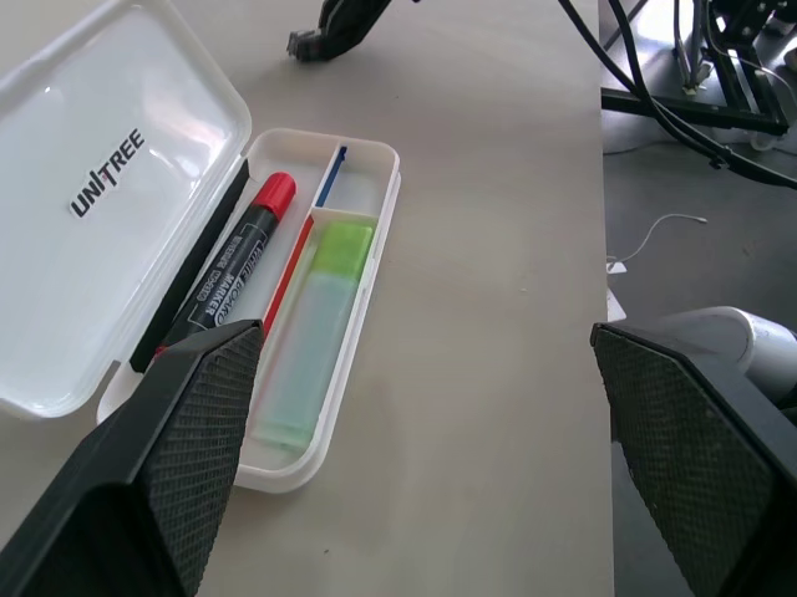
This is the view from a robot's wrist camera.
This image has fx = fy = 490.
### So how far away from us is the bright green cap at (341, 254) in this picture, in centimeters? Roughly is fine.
25 cm

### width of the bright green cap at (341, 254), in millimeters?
26 mm

